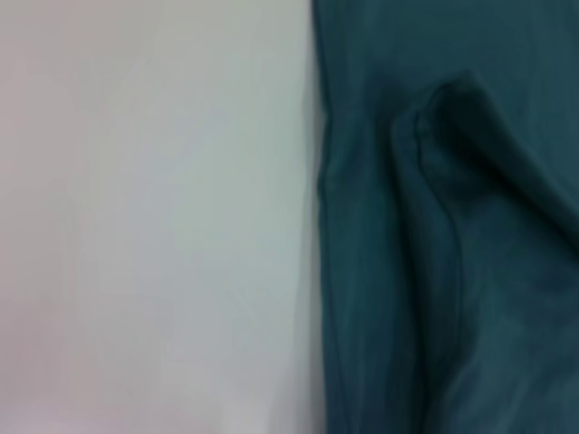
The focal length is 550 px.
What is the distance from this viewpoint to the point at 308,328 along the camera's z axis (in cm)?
23.2

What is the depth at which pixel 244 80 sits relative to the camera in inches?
9.87

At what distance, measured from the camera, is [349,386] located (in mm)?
234

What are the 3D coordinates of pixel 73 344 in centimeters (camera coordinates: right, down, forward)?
(-7.1, 4.2, 18.8)

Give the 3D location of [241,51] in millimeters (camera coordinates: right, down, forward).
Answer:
(-19, -77, 254)

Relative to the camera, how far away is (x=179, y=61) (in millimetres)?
238

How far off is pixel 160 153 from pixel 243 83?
0.055 metres

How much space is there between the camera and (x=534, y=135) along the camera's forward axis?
0.337 meters

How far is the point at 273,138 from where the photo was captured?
0.250 metres

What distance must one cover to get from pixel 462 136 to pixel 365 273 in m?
0.101

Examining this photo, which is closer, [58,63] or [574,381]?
[58,63]

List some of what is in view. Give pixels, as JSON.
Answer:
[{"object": "shirt", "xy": [452, 271]}]

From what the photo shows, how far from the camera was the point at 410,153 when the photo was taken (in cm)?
28.0

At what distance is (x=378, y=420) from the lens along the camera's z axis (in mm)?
235

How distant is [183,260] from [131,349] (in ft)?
0.124

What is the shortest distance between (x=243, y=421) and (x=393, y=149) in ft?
0.485
